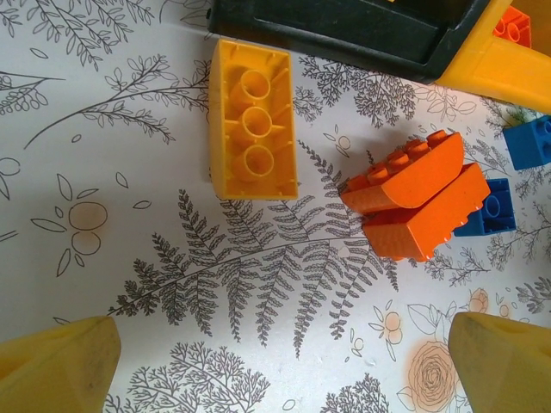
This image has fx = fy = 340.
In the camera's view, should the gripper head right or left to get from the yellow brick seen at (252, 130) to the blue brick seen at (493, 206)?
right
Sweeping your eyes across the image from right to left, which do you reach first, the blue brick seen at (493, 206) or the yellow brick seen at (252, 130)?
the blue brick
